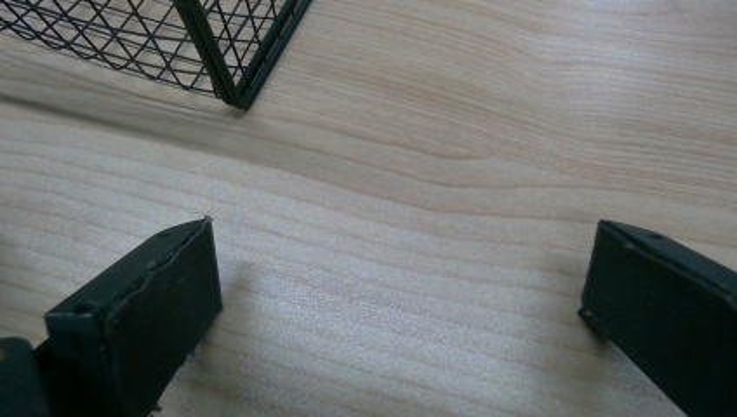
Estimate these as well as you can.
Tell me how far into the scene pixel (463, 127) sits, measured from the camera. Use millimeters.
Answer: Roughly 121 mm from the viewpoint.
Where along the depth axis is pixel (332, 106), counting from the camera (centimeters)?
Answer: It's about 12.5 cm away.
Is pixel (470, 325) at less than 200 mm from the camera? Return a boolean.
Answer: true
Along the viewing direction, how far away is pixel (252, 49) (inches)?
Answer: Estimated at 5.4 in.
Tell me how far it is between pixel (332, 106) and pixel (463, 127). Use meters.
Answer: It's about 0.043 m.
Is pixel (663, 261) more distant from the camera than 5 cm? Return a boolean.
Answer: true
